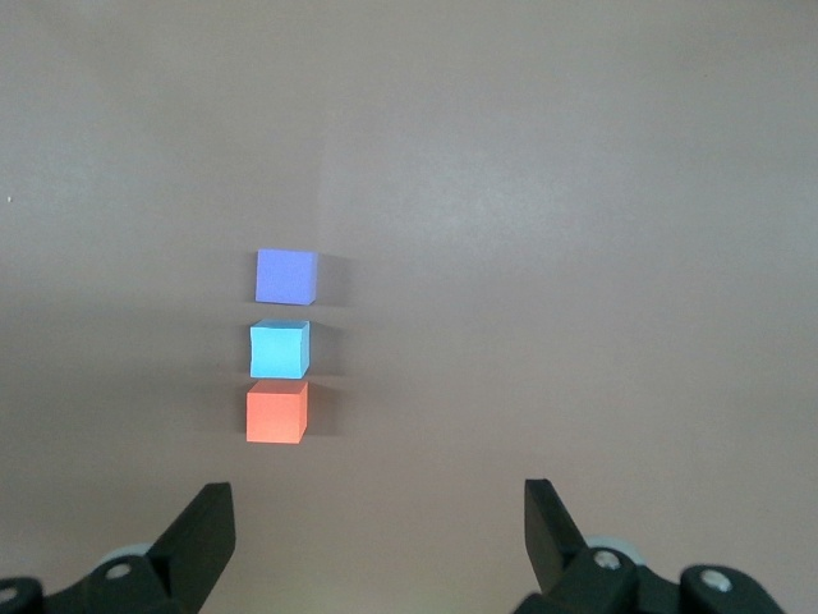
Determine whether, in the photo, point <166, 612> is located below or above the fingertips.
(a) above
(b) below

(b)

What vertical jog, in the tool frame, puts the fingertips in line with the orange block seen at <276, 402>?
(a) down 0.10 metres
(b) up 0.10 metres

(a)

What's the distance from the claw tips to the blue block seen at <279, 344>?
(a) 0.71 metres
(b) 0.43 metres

(b)

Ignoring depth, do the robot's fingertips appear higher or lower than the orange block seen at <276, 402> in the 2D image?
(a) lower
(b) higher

(a)

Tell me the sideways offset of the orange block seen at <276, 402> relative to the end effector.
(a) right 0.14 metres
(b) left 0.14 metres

(b)

